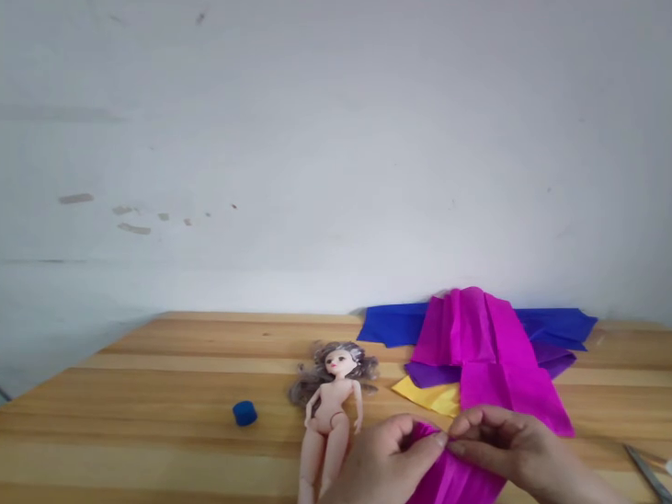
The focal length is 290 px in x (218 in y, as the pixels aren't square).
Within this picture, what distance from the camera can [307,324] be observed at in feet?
2.194

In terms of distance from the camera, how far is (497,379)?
15.36 inches

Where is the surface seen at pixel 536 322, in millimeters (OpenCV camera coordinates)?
(408, 188, 523)

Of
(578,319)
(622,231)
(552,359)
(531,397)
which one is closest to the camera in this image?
(531,397)

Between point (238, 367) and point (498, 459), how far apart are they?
1.462ft

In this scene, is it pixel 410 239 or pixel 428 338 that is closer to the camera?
pixel 428 338

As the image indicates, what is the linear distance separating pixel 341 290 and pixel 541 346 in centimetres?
43.7

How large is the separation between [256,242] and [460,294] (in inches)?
18.89

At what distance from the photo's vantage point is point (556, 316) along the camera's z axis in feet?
1.750

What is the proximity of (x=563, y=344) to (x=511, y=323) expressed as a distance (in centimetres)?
10.2

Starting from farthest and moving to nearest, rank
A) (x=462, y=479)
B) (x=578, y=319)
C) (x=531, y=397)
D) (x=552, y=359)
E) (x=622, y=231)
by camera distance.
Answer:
(x=622, y=231) > (x=578, y=319) > (x=552, y=359) > (x=531, y=397) > (x=462, y=479)

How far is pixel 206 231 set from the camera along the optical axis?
682 millimetres

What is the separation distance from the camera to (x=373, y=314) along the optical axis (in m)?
0.657

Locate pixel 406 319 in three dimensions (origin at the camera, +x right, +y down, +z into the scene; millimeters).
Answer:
(161, 201, 622)

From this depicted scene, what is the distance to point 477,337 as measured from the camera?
48.6cm

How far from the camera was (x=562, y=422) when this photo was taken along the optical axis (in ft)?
1.023

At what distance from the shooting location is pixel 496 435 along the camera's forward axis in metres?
0.225

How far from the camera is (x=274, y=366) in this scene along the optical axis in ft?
1.664

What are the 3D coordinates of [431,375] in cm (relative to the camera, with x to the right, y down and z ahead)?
(15.9, 27.2, 43.5)

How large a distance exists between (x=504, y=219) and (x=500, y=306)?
0.247m

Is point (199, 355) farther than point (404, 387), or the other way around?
point (199, 355)

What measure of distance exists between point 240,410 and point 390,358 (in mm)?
264

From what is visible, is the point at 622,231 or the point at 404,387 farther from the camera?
the point at 622,231
